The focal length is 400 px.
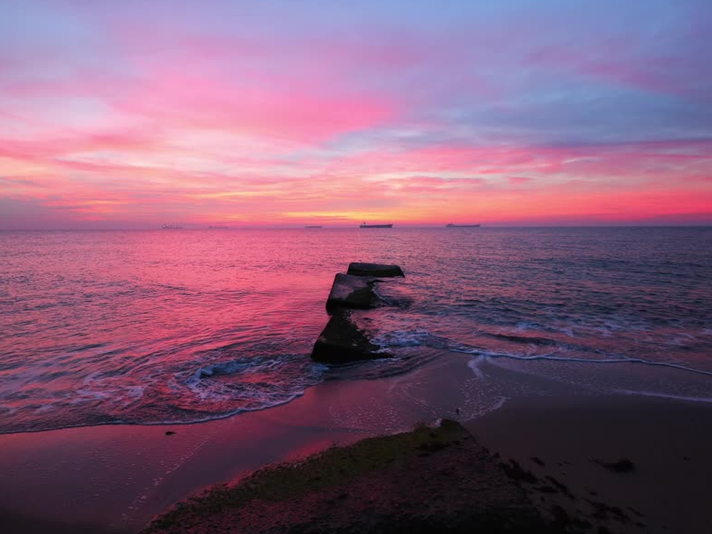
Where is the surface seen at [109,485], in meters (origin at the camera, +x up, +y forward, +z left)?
(-2.80, 4.96, 3.16)

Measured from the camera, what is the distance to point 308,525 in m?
3.67

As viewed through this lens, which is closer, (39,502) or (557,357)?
(39,502)

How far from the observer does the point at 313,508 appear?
389 centimetres

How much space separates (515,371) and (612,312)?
913 cm

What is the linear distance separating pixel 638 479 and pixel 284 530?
448 cm

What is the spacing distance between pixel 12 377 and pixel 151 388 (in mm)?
3504

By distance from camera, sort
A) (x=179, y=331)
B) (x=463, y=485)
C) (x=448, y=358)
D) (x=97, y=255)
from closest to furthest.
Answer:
(x=463, y=485), (x=448, y=358), (x=179, y=331), (x=97, y=255)

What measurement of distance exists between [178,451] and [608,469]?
5984 millimetres

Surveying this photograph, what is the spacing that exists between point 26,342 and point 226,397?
314 inches

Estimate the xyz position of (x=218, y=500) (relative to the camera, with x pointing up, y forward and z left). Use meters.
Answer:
(-2.54, 4.22, 1.49)

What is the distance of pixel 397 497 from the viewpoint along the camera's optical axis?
3.89 m

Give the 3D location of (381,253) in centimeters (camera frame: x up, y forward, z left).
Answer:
(158, 5206, -326)

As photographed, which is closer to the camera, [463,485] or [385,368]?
[463,485]

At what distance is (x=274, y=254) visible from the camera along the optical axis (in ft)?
168

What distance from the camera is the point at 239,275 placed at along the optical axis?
29515 mm

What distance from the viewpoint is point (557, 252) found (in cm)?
4808

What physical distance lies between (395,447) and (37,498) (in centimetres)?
442

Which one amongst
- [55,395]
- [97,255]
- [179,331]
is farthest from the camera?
[97,255]

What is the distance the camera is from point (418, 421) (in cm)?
673

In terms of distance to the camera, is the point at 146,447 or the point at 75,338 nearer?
the point at 146,447

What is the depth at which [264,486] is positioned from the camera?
4.41 metres

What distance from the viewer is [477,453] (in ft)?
15.0
